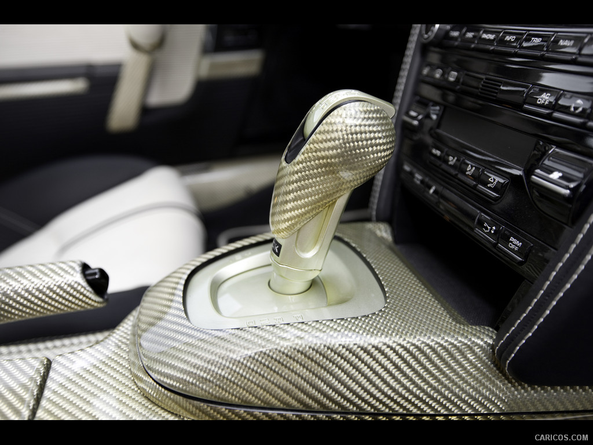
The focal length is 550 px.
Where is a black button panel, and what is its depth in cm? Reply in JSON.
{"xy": [470, 215], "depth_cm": 37.4}
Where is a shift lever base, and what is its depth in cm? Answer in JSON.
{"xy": [264, 306], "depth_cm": 36.6}
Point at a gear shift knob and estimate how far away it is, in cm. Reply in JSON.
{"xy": [323, 180], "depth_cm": 31.1}
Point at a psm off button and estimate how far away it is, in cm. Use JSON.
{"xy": [513, 245], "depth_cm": 33.6}
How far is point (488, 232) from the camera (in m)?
0.36
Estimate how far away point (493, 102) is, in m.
0.36
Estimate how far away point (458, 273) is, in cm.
44.7
